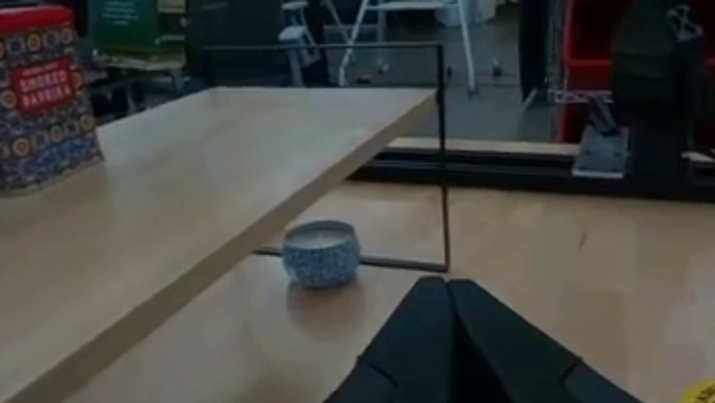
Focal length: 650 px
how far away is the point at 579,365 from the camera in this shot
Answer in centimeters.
7.2 cm.
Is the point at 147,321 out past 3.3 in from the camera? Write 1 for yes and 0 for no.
1
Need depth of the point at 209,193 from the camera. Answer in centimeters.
30.1 cm.
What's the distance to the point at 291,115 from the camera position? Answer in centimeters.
43.2 cm.
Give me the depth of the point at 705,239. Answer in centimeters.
53.7 cm.
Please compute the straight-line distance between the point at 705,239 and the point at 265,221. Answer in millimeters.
428 mm.
